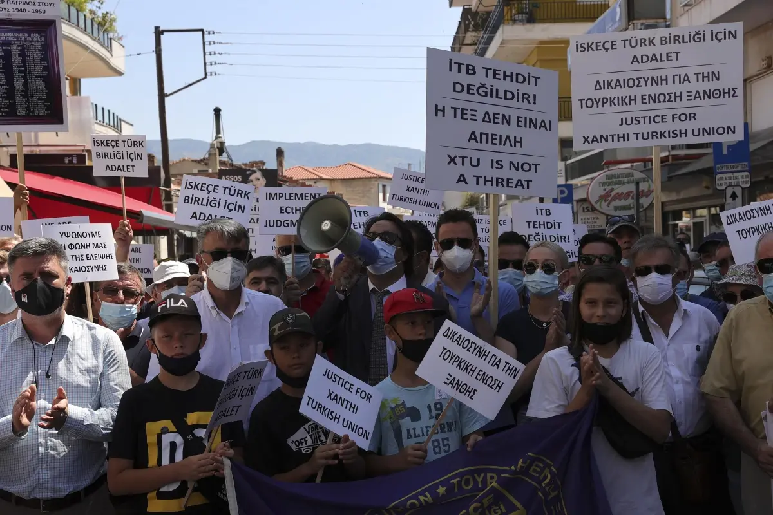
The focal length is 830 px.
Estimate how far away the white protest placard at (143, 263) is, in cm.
836.7
